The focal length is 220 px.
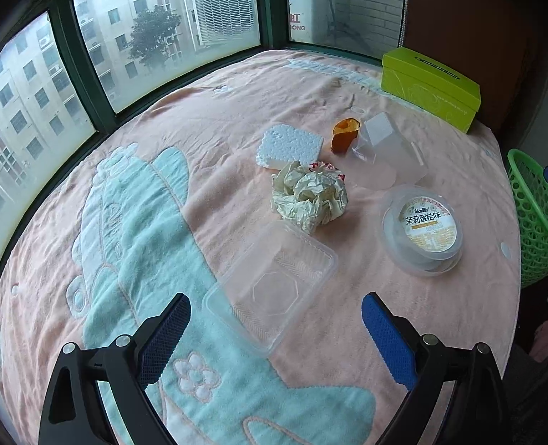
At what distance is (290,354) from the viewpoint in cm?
13.4

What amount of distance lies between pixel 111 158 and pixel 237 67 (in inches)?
15.26

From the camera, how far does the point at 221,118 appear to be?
0.311 m

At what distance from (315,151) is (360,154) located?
4.5 cm

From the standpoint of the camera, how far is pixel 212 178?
0.752 ft

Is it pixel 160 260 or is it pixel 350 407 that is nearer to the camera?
pixel 350 407

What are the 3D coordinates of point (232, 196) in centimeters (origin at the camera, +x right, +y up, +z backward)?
(-4.1, 2.6, -21.7)

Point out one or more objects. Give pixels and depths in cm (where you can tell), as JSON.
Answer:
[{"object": "clear rectangular tray", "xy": [272, 288]}, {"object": "pink blanket", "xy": [211, 110], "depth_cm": 33.3}]

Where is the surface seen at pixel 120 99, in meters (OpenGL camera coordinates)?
(-0.358, 0.296, -0.360)

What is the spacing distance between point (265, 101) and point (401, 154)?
0.249 metres

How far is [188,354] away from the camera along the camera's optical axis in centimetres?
13.7

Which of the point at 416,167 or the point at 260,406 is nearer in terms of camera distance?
the point at 260,406

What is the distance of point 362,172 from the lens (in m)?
0.225

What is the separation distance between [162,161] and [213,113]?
4.97 inches

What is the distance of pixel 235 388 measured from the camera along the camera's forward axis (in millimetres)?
122

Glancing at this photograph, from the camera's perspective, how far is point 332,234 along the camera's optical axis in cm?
18.5

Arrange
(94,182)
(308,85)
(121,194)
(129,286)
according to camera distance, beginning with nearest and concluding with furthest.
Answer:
(129,286) < (121,194) < (94,182) < (308,85)

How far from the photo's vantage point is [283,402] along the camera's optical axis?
4.49 inches
